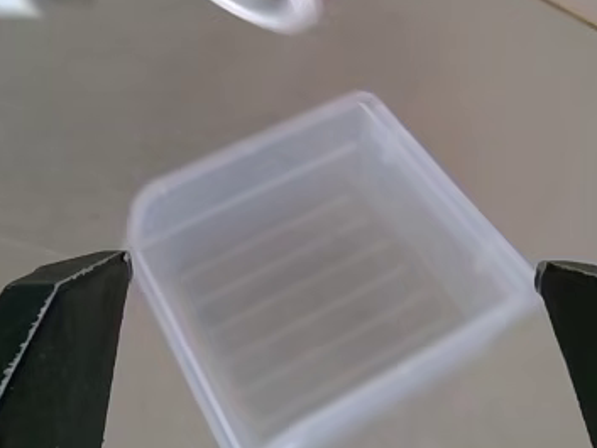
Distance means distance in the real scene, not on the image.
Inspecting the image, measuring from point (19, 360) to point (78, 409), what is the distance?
0.056ft

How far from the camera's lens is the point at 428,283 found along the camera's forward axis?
0.813 ft

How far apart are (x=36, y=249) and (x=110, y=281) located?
0.188m

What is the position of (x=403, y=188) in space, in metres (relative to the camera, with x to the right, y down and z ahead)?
(0.041, -0.014, 0.260)

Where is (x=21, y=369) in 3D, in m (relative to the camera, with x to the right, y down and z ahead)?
(-0.027, 0.014, 0.065)

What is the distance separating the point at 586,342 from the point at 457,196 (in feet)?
0.489

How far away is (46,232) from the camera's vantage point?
270 mm

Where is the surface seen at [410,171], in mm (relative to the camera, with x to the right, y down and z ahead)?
(42, -20, 252)

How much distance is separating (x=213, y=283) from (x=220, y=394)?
43 millimetres

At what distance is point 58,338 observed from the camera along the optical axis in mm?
74

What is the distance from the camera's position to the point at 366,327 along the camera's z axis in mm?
240

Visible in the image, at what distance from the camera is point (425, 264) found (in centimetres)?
25.1

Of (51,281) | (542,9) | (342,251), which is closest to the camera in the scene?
(51,281)

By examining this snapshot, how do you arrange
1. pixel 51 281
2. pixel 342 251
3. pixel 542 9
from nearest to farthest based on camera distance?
pixel 51 281 → pixel 342 251 → pixel 542 9

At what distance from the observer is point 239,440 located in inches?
8.62

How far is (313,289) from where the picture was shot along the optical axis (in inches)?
9.80

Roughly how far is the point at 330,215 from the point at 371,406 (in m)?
0.079

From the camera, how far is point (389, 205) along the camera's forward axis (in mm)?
266

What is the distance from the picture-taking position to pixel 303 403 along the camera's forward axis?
223 mm

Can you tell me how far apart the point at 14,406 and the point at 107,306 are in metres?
0.031

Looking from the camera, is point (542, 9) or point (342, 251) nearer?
point (342, 251)

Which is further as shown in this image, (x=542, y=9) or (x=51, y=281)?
(x=542, y=9)
